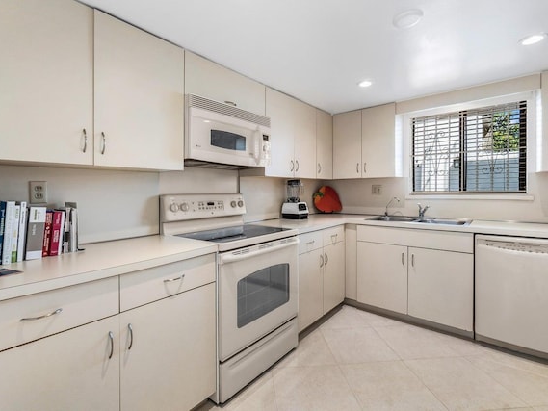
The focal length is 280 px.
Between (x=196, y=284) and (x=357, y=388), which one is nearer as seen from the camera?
(x=196, y=284)

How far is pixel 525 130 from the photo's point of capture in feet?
8.23

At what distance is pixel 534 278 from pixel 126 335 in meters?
2.56

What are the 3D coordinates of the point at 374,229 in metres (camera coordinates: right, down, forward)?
(0.97, 0.23, 2.74)

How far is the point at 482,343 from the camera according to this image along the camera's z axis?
224 cm

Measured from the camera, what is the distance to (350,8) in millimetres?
1443

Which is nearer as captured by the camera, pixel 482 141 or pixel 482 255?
pixel 482 255

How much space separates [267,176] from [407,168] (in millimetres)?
1660

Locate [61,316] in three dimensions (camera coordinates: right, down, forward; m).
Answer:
(-0.76, 0.40, 1.00)

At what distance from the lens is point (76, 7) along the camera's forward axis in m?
1.31

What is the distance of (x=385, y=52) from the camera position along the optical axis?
6.25 ft

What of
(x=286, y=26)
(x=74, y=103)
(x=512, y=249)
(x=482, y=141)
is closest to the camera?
(x=74, y=103)

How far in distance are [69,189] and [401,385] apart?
2.31 metres

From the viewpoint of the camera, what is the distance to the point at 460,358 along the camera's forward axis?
205cm

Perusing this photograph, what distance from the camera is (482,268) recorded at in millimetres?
2180

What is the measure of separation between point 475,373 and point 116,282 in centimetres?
226

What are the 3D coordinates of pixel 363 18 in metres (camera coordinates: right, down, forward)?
(0.49, -1.02, 1.53)

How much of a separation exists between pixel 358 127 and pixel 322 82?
3.23 ft

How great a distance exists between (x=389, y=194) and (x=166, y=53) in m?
2.65

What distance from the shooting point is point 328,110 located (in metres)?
3.25

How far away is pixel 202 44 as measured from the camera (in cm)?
176

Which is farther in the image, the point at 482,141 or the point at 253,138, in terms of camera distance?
the point at 482,141

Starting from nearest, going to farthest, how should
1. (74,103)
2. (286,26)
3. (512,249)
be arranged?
1. (74,103)
2. (286,26)
3. (512,249)
